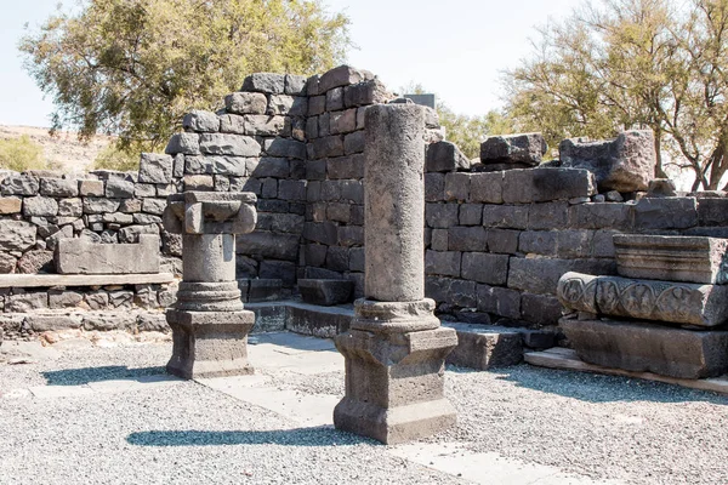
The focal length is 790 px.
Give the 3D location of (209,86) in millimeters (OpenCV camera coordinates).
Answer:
(-3892, -3923, 19922)

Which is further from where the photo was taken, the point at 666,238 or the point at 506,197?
the point at 506,197

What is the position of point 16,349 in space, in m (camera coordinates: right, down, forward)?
(-3.84, 1.19, 8.74)

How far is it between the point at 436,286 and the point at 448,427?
4.43m

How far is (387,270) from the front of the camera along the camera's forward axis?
5422 mm

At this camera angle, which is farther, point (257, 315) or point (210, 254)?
point (257, 315)

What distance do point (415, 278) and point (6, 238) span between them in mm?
6157

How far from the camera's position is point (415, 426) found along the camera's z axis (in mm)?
5254

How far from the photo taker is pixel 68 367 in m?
8.13

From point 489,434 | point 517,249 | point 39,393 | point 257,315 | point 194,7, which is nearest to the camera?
point 489,434

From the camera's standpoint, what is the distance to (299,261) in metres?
12.1

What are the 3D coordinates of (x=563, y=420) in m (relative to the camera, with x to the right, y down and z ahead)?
(1.45, 1.29, 5.74)

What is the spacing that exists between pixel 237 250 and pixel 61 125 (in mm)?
12934

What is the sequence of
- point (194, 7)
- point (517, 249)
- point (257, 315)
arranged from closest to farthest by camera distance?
point (517, 249)
point (257, 315)
point (194, 7)

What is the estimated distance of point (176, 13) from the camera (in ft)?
64.8

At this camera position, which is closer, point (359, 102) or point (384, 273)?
point (384, 273)

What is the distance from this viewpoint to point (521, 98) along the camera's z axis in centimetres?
2605

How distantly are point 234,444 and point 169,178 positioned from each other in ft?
20.3

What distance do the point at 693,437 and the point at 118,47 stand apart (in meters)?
18.4

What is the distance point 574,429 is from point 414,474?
1516 millimetres

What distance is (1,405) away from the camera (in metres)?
6.29

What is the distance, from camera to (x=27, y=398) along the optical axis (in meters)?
6.62

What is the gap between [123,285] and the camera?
33.1ft
